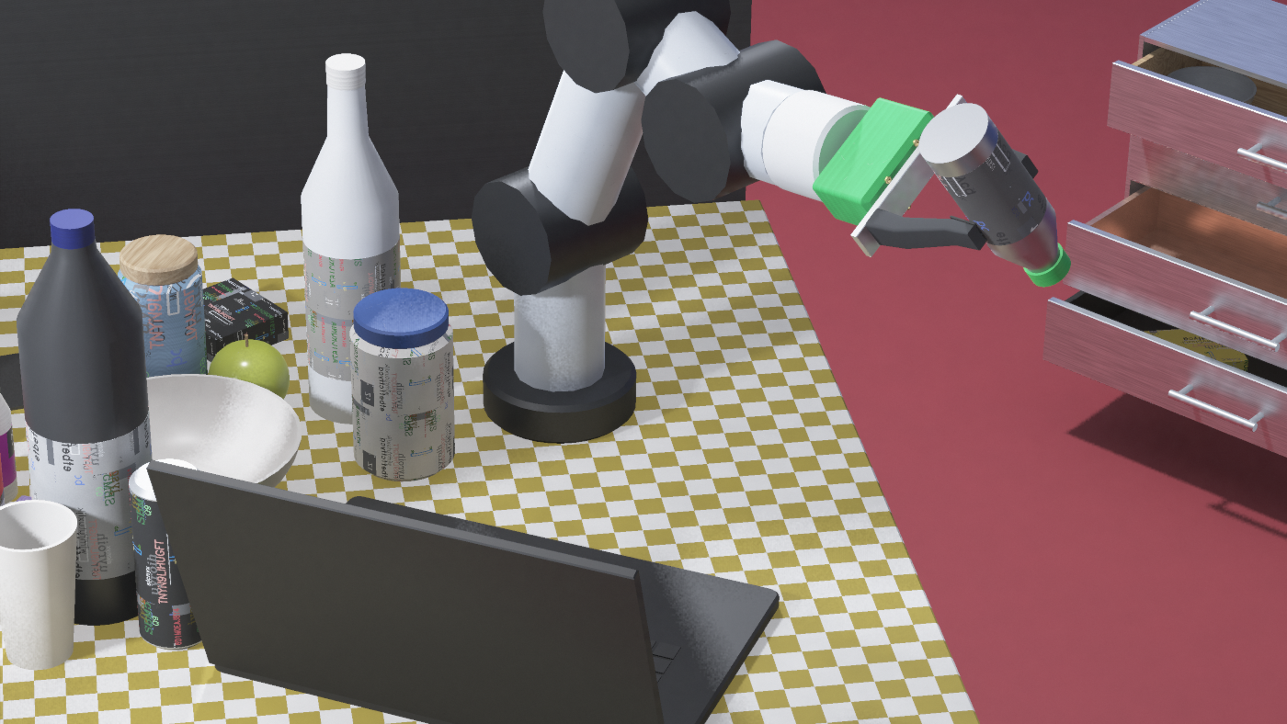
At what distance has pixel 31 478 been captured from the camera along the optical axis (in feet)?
8.13

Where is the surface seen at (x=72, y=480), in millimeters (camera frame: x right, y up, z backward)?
(-405, -84, -2450)

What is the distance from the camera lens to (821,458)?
2726 millimetres

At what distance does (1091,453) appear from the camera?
441.1 centimetres

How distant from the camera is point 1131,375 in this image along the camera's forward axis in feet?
14.17

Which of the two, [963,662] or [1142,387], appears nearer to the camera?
[963,662]

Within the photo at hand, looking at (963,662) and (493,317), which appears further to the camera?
(963,662)

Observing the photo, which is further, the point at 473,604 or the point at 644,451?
the point at 644,451

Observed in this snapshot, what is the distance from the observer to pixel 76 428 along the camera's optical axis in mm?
2428

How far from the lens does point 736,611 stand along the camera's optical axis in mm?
2518

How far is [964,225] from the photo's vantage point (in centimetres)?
231.6

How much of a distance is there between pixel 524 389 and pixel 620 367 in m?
0.08

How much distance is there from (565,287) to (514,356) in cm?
11.7

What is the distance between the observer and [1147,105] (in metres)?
4.27

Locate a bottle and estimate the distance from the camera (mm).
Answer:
(995, 191), 2284 mm

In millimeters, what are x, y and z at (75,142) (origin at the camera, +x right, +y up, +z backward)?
(-508, 196, -3094)

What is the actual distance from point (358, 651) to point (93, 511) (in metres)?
0.23

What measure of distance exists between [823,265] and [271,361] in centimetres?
217.0
